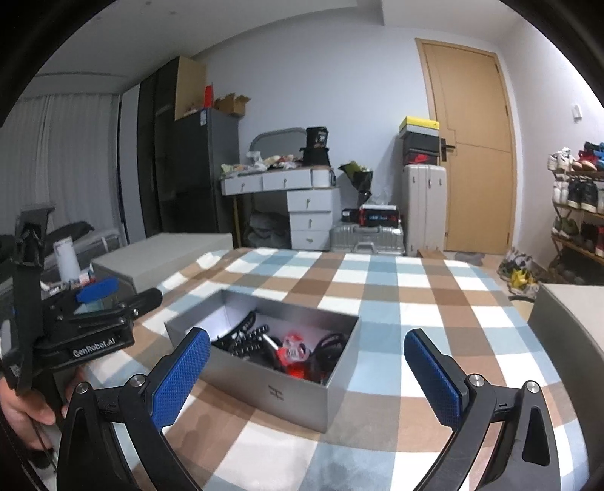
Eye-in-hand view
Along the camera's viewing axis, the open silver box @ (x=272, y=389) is 15.7 cm out.
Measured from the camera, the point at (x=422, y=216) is 141.7 cm away.
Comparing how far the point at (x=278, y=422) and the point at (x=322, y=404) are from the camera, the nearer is the point at (x=322, y=404).
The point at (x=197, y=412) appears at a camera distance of 16.9 cm.
